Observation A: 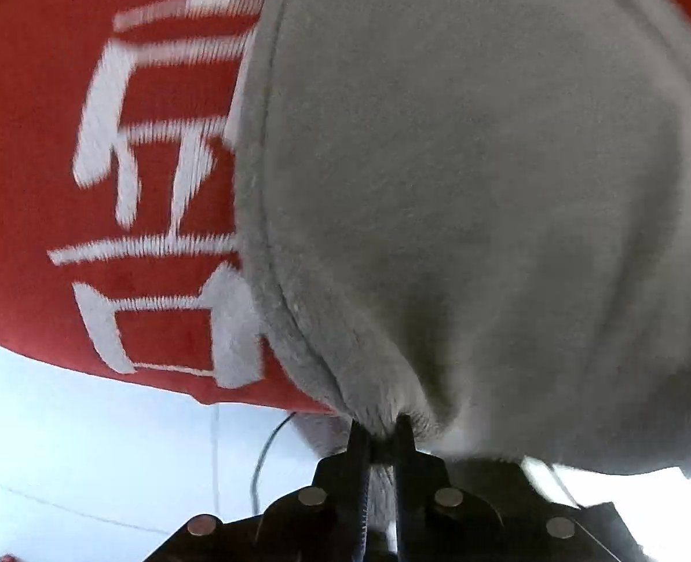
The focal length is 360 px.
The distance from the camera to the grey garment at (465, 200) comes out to 13.2 centimetres.
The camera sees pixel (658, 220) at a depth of 13.4 centimetres.
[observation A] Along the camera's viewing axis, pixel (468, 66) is 12.0 centimetres out.
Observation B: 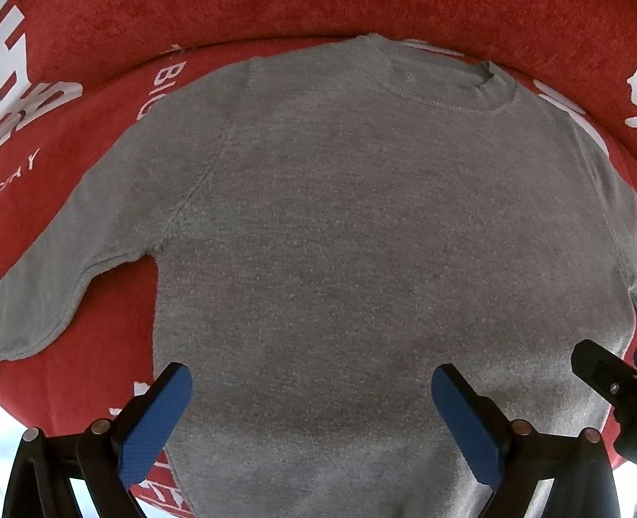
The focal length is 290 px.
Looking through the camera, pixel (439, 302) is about 16.4 centimetres away.
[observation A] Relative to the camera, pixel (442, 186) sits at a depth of 13.0 centimetres.
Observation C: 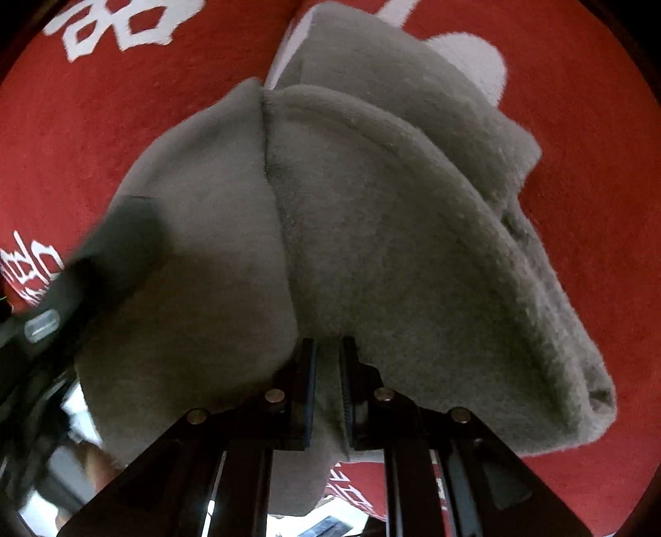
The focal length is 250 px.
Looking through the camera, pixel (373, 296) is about 10.7 centimetres away.
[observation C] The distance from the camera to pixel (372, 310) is 10.7 centimetres.
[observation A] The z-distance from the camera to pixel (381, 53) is 11.5 centimetres.
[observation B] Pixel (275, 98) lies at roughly 19.6 centimetres from the camera.
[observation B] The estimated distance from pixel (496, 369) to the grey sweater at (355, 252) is 12.2 centimetres.
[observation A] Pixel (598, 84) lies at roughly 12.6 centimetres from the camera.
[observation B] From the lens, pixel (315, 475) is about 14.7 centimetres away.
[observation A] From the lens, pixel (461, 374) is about 14.6 centimetres away.
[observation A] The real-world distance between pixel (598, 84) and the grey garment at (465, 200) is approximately 10.5 centimetres.
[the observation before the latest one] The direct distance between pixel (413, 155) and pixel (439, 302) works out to 9.7 centimetres.
